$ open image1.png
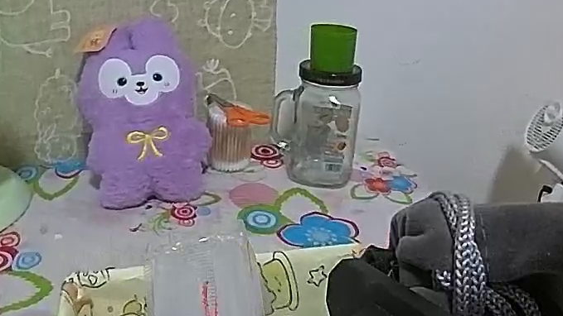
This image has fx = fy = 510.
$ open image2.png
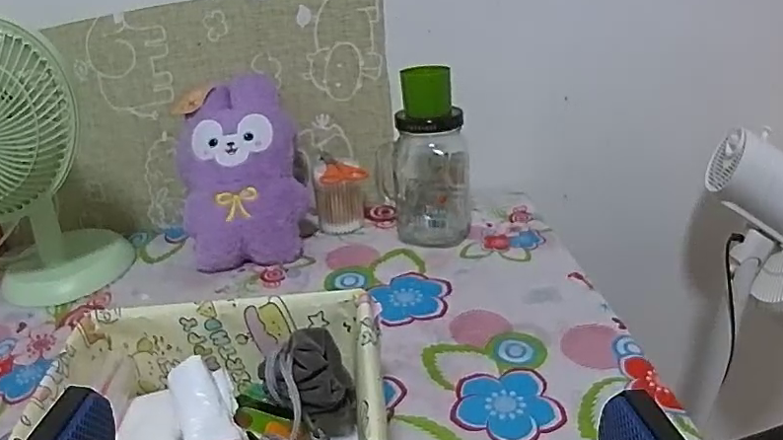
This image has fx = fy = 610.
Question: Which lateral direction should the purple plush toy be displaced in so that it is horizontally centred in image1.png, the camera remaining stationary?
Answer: Right.

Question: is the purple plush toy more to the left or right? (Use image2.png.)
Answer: Left.

